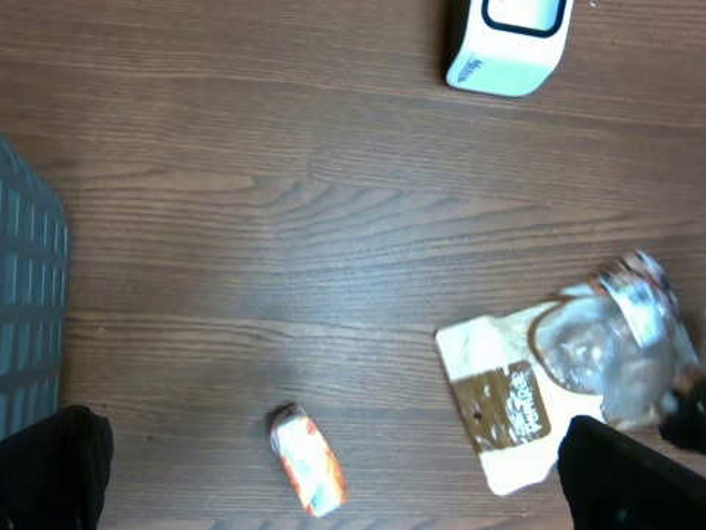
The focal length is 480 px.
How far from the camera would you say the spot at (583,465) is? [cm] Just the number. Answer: 9.0
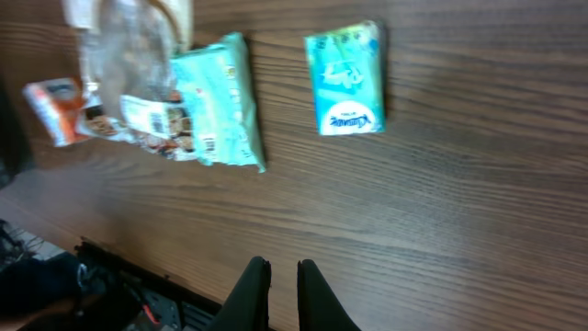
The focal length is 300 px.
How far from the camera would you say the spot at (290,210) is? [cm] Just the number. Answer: 30.6
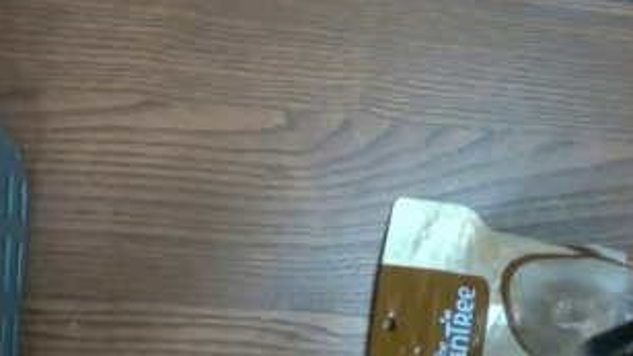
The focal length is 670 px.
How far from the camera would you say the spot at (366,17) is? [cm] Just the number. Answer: 43.8
